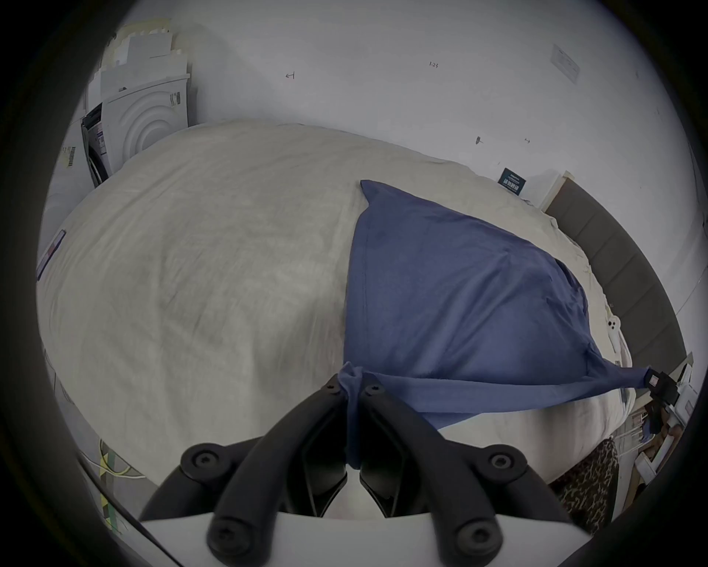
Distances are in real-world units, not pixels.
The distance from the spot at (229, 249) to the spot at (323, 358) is 17.9 centimeters.
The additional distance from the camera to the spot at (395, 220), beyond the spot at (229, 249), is 7.3 centimeters.
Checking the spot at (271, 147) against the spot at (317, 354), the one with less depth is the spot at (317, 354).
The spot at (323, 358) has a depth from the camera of 18.2 centimeters.
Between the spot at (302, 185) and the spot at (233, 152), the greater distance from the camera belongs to the spot at (233, 152).
